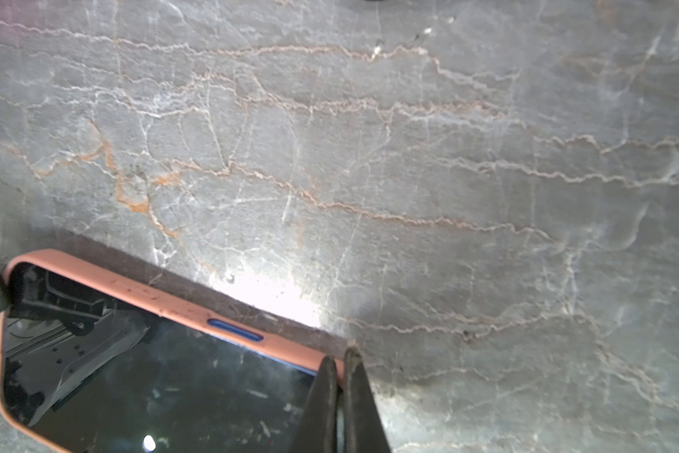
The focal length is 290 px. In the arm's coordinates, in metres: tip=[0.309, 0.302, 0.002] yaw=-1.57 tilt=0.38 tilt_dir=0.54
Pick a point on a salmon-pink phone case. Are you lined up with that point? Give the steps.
Salmon-pink phone case: pixel (147, 298)
Where the gripper would land: (342, 347)
Offset right in the image ~ -0.072 m
Offset up in the image ~ 0.015 m
Image right, in the arm's axes = (cos(yaw), sin(yaw)) = (cos(-1.57), sin(-1.57)) = (0.001, -1.000)
Image up, in the arm's axes = (-sin(yaw), cos(yaw)) = (1.000, 0.001)
Move = offset right * image right + offset up * image up = -0.072 * (0.001, -1.000) + 0.015 * (1.000, 0.001) = (0.015, 0.072) m
Goal = tip + move = (0.309, 0.302) + (0.015, 0.072) = (0.324, 0.374) m
Length of the move = sqrt(0.015**2 + 0.072**2) = 0.074 m
Lined up (within 0.02 m)? 0.074 >= 0.02, so no
